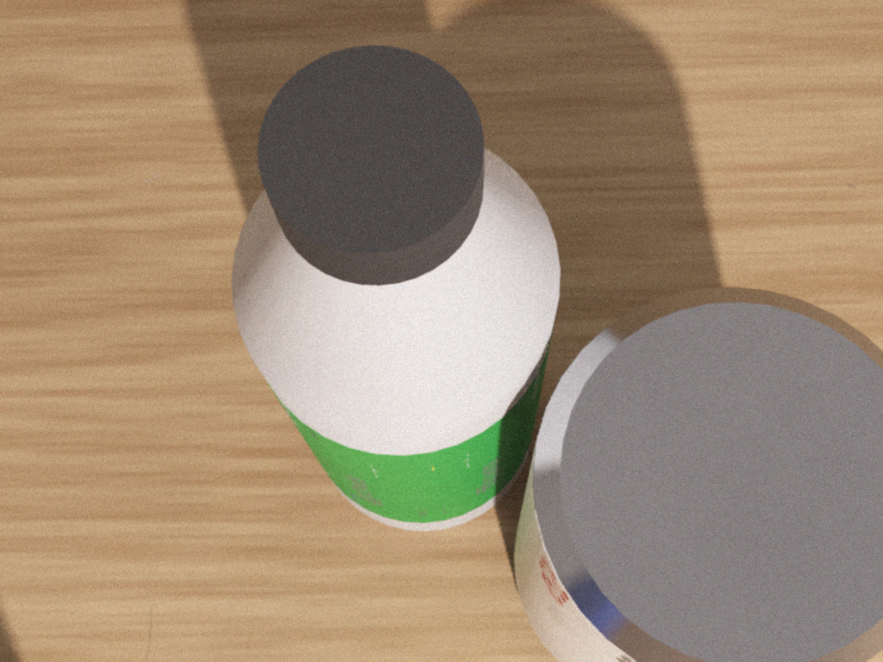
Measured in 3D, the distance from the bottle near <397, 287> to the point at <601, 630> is 63 mm.
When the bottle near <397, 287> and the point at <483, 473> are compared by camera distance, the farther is the point at <483, 473>.
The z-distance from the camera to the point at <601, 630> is 195 mm.
